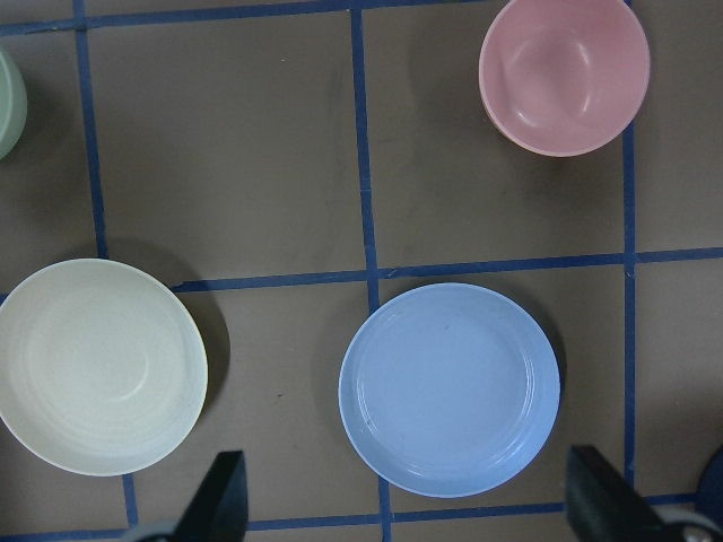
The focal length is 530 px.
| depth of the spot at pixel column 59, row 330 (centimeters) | 49 |
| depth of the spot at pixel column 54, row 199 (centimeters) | 48 |
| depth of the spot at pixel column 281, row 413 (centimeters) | 50 |
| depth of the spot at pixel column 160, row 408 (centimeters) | 50 |
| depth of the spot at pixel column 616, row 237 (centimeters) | 49 |
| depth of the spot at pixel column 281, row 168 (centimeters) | 48 |
